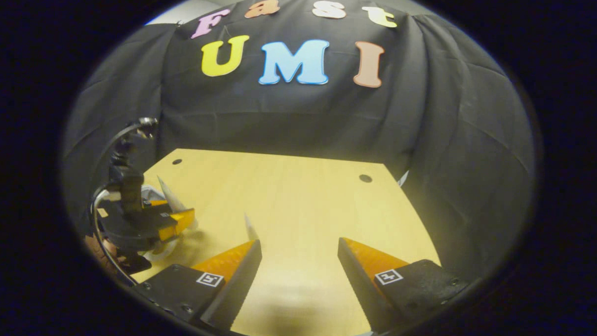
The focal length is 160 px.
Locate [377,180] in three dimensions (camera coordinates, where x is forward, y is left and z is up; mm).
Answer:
(547, -296, -53)

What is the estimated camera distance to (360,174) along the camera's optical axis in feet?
1.902

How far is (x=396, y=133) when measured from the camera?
72.5cm

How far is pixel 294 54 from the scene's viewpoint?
0.645 metres

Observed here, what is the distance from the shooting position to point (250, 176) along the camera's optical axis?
21.42 inches

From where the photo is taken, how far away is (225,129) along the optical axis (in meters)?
0.844

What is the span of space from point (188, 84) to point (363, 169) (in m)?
1.134

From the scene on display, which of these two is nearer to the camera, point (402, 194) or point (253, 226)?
point (253, 226)

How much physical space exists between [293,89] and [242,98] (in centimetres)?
28.8

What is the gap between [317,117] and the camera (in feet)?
2.535

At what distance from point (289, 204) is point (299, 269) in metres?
0.209

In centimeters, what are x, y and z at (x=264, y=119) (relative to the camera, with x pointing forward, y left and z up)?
(80.6, 18.3, 29.4)

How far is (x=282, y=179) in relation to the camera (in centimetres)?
53.8

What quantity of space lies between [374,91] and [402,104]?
173 millimetres

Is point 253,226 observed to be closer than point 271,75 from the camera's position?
Yes

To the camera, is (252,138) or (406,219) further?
(252,138)

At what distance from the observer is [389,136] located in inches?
29.06

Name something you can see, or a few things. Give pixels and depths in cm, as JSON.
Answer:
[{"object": "slim tube", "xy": [250, 228], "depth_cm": 34.5}]
